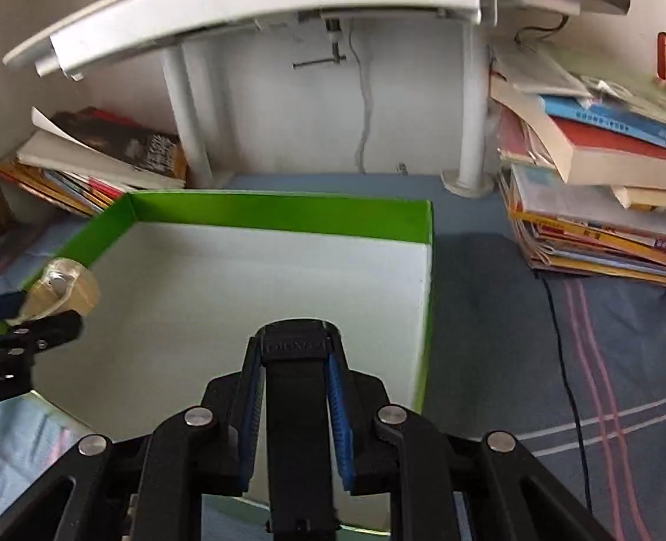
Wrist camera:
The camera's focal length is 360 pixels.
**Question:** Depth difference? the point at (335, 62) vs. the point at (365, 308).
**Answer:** 12.3 cm

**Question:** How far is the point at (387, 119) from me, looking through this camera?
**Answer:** 43.2 cm

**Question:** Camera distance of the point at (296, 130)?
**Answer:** 46.0 cm

